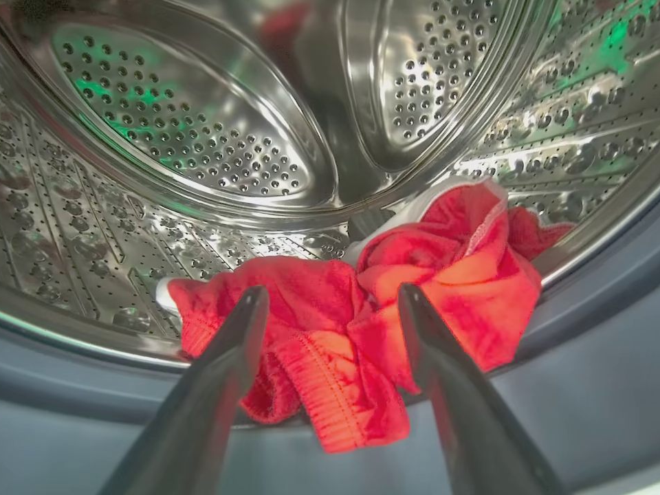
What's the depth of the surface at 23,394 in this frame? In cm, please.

Approximately 13.8 cm.

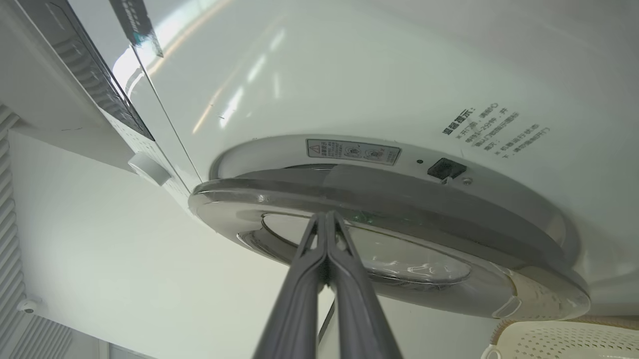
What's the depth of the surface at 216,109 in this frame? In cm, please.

Approximately 18.0 cm.

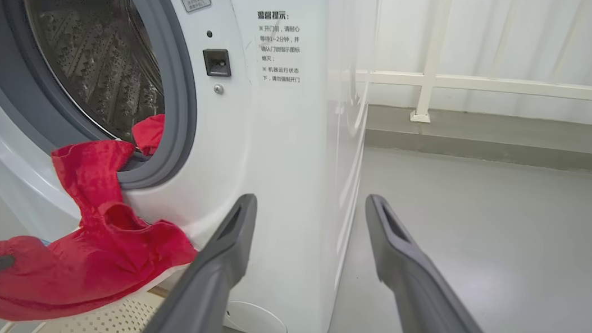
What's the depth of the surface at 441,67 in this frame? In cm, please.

Approximately 92.8 cm.

